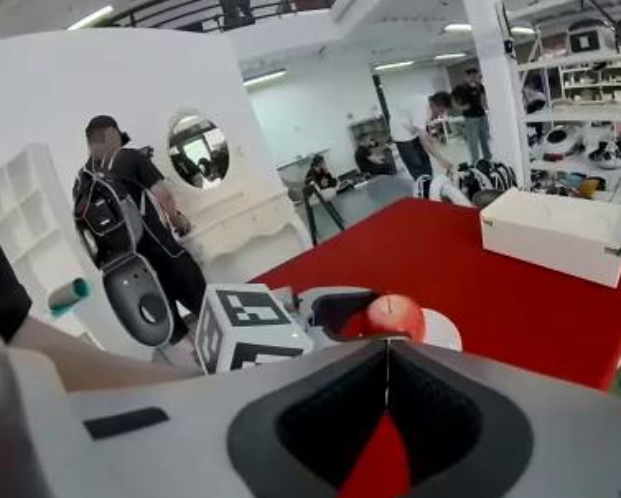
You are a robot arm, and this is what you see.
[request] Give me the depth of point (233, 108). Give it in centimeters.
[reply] It's 190.1cm away.
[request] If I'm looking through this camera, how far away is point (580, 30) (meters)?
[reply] Roughly 0.630m.
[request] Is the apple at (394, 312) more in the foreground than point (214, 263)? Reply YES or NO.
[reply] YES
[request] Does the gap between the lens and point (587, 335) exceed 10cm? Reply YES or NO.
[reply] YES
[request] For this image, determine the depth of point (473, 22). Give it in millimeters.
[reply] About 1221mm from the camera.
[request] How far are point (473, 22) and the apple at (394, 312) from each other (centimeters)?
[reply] About 237.9cm.
